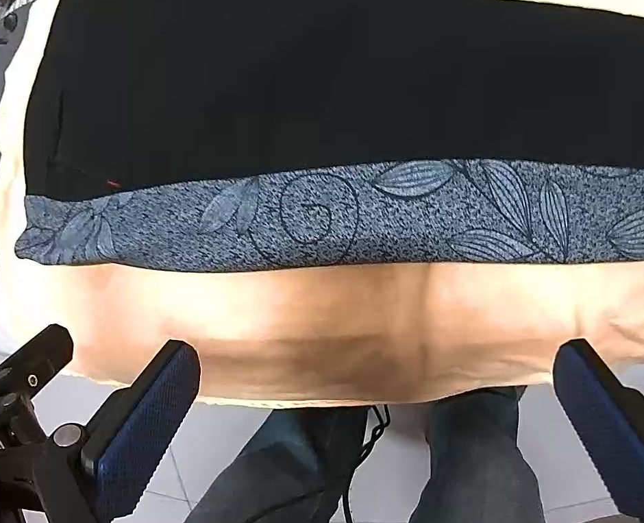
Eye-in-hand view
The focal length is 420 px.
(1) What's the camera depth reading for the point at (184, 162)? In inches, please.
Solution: roughly 10.1 in
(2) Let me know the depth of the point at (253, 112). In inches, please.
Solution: roughly 9.7 in
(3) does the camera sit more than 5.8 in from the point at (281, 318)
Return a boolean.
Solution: true
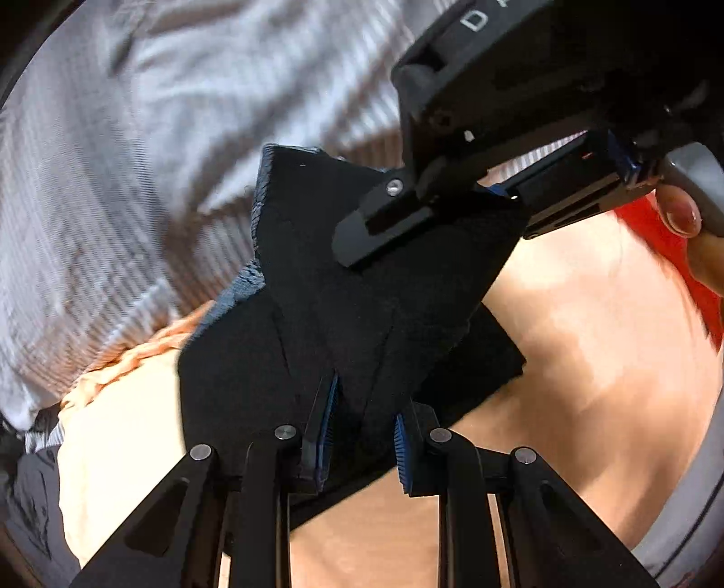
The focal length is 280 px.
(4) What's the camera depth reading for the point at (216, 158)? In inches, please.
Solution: roughly 9.3 in
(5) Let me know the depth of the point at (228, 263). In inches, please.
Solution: roughly 12.5 in
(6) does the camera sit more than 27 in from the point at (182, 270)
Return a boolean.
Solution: false
